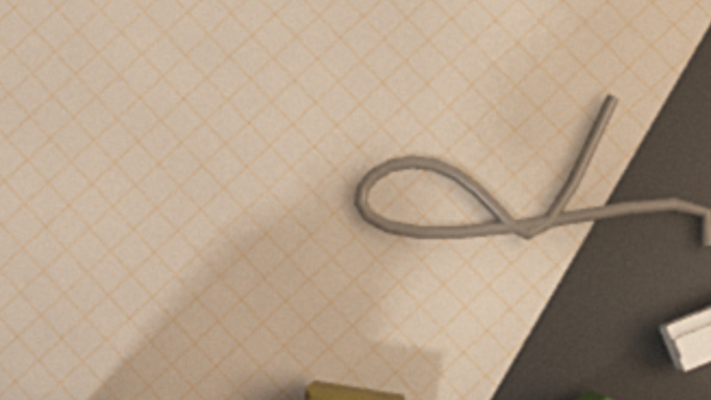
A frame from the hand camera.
the camera and the spot at (x=614, y=75) less than 40 centimeters apart? Answer yes or no. Answer: yes
What's the z-distance of the spot at (x=225, y=281) from the camera, in cm? Answer: The spot at (x=225, y=281) sits 23.9 centimeters from the camera.
From the camera, how far is the spot at (x=325, y=392), in cm? Answer: Looking through the camera, the spot at (x=325, y=392) is about 21.2 centimeters away.
Depth reading at the spot at (x=603, y=333), in cm? Answer: From the lens, the spot at (x=603, y=333) is about 23.3 centimeters away.
How far away does the spot at (x=75, y=83) sit from the point where this was shot, in cm? Answer: The distance between the lens and the spot at (x=75, y=83) is 24.7 centimeters.
Please report the distance between the lens and the spot at (x=659, y=220). Give it in cm. Answer: The spot at (x=659, y=220) lies at roughly 23.5 centimeters from the camera.
At what distance from the camera does the spot at (x=92, y=209) appear, in cm? Answer: The camera sees the spot at (x=92, y=209) at a depth of 24.3 centimeters.
